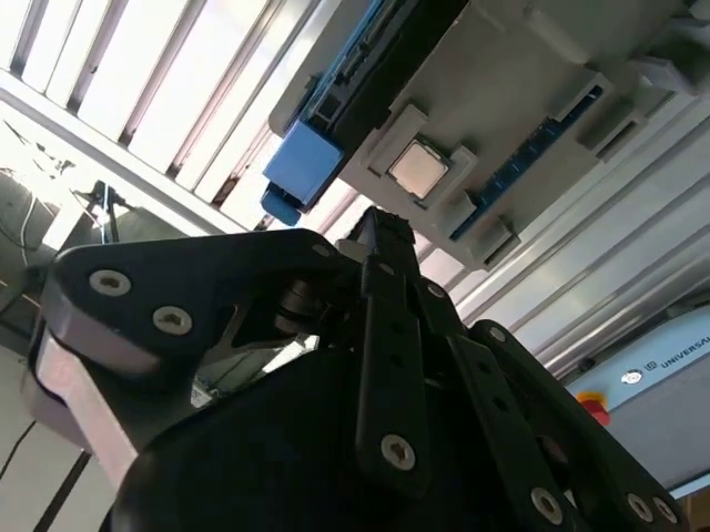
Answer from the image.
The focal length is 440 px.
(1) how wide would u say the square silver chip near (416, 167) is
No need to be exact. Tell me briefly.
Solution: Close to 32 mm.
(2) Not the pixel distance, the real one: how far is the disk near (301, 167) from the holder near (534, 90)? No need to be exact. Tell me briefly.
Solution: Somewhere around 202 mm.
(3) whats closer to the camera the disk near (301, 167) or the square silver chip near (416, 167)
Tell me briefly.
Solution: Pretty sure it's the disk.
